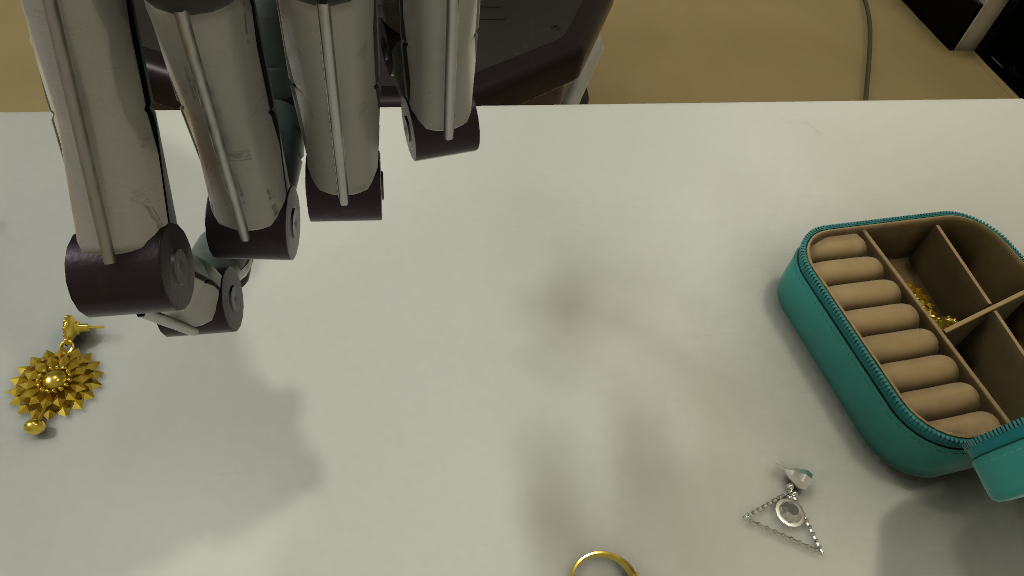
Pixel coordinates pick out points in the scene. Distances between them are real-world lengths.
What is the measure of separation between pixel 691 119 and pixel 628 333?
0.488ft

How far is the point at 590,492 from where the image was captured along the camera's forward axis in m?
0.256

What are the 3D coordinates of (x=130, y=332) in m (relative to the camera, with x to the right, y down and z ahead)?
(-0.132, 0.015, 0.269)

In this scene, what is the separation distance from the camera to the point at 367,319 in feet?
0.944

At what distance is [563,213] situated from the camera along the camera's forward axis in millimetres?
339

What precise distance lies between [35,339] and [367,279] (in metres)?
0.113

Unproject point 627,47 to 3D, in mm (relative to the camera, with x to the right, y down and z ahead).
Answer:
(182, -378, 1226)

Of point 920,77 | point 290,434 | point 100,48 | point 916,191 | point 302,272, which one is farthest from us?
point 920,77

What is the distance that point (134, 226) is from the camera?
13.0 centimetres

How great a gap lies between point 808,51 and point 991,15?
0.332 meters

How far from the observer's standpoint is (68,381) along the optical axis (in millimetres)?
251

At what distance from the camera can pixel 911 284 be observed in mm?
336

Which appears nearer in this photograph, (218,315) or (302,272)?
(218,315)

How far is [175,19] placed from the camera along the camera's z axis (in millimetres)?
120

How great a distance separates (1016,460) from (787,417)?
0.077 metres

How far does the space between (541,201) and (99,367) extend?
0.183 metres

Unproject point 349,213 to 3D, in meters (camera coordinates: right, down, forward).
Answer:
(-0.034, -0.016, 0.165)

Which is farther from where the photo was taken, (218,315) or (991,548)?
(991,548)

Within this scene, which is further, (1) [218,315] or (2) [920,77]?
(2) [920,77]

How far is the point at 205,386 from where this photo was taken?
26.0 cm

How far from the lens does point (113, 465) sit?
238 millimetres

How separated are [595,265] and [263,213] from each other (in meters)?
0.186

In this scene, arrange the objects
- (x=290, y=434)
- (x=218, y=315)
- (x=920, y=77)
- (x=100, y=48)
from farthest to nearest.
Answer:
(x=920, y=77), (x=290, y=434), (x=218, y=315), (x=100, y=48)
